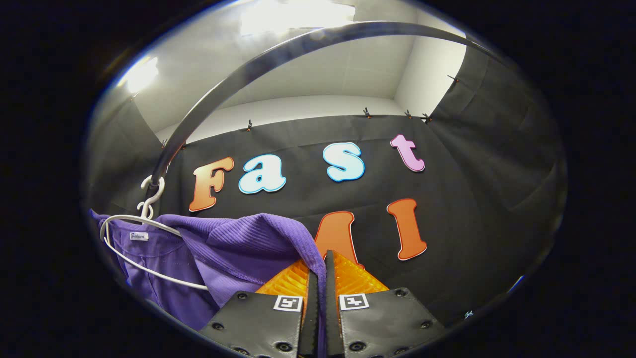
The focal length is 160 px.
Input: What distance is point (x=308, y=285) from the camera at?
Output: It's 0.079 metres away.
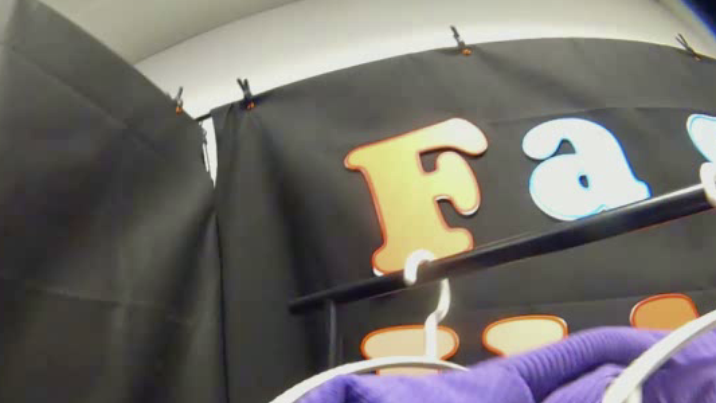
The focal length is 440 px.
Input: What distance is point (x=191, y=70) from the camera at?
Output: It's 1.956 metres away.
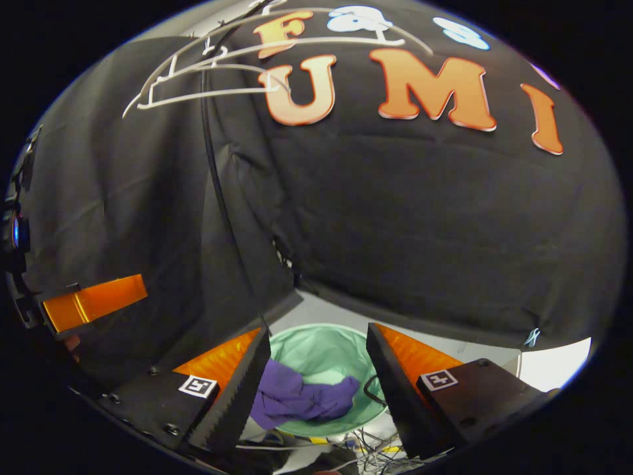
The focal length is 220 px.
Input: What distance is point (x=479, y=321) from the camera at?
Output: It's 0.737 metres away.
